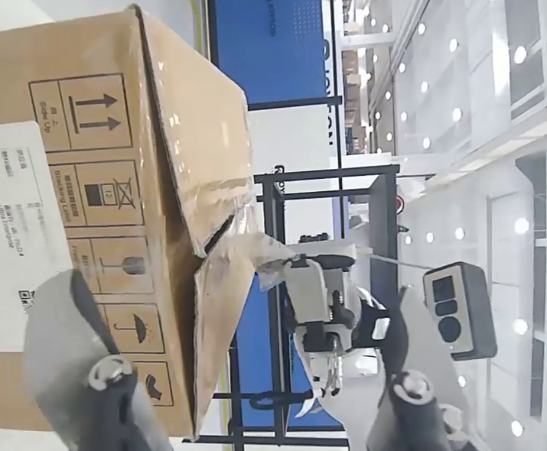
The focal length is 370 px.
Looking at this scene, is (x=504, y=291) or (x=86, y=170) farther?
(x=504, y=291)

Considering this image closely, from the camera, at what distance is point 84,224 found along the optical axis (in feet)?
0.623

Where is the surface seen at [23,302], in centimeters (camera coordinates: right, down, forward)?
(-14.5, 4.3, 20.2)

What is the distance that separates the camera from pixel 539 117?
4.235 metres

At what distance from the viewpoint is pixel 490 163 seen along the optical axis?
5.190m

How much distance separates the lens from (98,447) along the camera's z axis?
6.6 centimetres

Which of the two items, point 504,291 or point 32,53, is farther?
point 504,291

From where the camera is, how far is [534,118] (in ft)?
14.014

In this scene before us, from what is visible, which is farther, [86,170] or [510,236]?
[510,236]

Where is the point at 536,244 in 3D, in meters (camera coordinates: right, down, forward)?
(3.438, 0.225, 4.733)

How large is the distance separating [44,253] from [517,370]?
6049 mm

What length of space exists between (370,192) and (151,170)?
1150 millimetres

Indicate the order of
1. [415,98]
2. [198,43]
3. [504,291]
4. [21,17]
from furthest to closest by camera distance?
[415,98]
[504,291]
[198,43]
[21,17]

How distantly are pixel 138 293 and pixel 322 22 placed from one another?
11.488ft

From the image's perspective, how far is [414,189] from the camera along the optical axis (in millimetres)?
5640

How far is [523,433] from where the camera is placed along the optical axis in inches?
177.05

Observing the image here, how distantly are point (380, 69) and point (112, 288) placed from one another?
5.862 m

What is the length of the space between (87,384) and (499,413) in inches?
246.30

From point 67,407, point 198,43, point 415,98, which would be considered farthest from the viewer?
point 415,98

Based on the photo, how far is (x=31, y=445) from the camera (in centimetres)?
27.2

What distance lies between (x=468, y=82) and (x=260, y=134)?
319.7 centimetres

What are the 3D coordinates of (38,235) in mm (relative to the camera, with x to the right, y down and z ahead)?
(-125, 5, 193)

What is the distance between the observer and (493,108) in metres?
4.664
